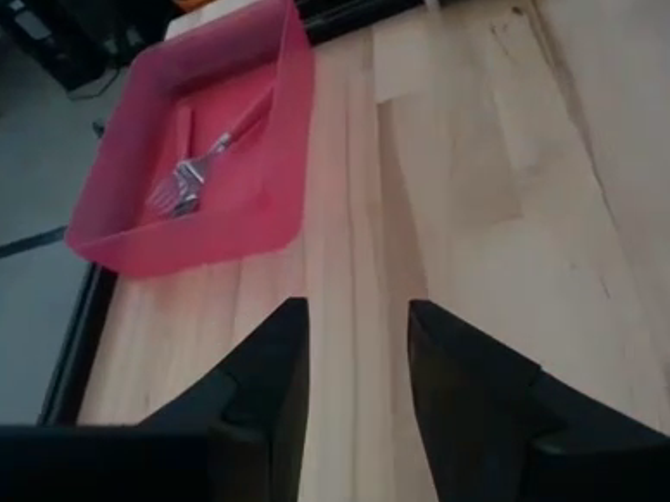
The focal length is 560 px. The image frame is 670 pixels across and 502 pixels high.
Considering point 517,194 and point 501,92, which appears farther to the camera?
point 501,92

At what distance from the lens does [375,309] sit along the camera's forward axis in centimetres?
36.1

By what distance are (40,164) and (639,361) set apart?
2719mm

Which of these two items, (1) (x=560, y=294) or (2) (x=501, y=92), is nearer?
(1) (x=560, y=294)

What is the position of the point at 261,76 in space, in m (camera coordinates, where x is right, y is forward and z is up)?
(-0.075, 0.559, 0.177)

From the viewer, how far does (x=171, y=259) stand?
1.449 ft

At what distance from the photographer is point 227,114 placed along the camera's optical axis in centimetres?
55.1

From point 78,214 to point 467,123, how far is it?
1.043 feet

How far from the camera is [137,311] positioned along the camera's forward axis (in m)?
0.454

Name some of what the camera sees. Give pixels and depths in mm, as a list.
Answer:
- red-handled fork (202, 164): 506 mm

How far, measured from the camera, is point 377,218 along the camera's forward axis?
40.2cm

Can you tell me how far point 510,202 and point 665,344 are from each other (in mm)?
123

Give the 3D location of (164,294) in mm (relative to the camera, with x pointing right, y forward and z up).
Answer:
(-139, 453, -35)

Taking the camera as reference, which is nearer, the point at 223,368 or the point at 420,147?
the point at 223,368

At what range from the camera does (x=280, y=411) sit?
0.209 feet

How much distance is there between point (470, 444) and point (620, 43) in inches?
15.92

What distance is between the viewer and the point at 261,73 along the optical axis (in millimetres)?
561

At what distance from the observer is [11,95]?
310.7cm
